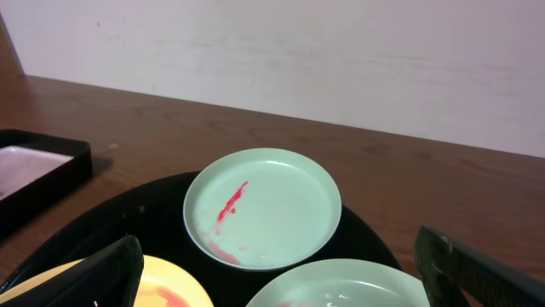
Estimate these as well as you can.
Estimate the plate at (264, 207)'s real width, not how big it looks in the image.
18.3 centimetres
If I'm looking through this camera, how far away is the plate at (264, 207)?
34.3 centimetres
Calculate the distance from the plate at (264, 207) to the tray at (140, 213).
15.2 centimetres
